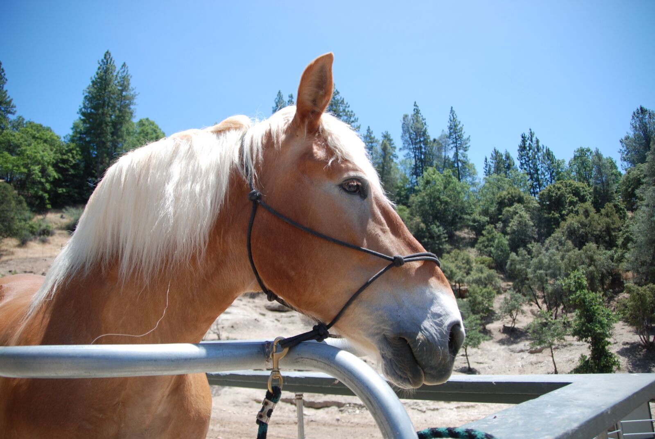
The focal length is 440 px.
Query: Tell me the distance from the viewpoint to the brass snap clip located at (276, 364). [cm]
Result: 90.3 cm from the camera.
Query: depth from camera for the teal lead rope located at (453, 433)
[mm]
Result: Estimated at 790 mm.
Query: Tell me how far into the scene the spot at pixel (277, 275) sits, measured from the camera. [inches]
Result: The spot at pixel (277, 275) sits about 50.4 in away.
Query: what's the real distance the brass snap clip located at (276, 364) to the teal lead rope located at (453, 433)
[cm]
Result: Around 35.8 cm, point to point.
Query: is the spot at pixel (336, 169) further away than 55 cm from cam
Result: Yes.
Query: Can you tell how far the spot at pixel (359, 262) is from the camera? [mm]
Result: Its depth is about 1247 mm.
